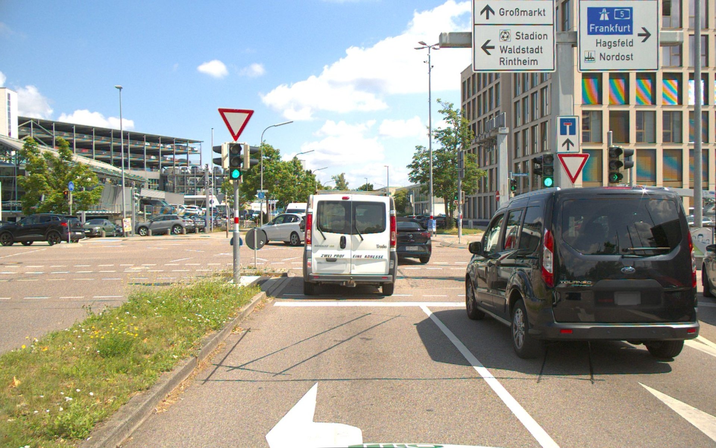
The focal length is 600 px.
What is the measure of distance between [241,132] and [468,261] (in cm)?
1012

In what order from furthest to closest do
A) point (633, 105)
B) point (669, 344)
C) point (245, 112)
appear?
point (633, 105) > point (245, 112) > point (669, 344)

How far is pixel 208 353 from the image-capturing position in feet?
21.3

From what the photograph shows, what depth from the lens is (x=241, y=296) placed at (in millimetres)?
10149

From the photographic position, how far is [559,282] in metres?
5.92

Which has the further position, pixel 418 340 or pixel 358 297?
pixel 358 297

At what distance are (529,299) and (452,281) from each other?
321 inches

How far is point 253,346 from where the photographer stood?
716 cm

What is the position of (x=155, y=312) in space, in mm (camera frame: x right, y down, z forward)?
(-2911, 1225, 8399)

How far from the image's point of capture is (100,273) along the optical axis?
17182 mm

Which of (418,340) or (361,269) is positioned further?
(361,269)

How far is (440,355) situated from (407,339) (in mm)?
891

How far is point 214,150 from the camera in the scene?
45.7 feet

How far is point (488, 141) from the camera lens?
117 ft

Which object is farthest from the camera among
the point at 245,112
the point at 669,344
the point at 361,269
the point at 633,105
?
the point at 633,105

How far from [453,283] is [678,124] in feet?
176

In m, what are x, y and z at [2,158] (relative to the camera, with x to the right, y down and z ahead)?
(-35.33, -5.74, 58.85)

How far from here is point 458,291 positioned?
1278 centimetres

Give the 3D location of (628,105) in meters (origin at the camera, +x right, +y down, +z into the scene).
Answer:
(25.38, -10.44, 57.70)

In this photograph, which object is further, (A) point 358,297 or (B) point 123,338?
(A) point 358,297

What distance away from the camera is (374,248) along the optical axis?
1135 centimetres

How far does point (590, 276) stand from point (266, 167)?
5046cm

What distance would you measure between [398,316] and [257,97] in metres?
6.96
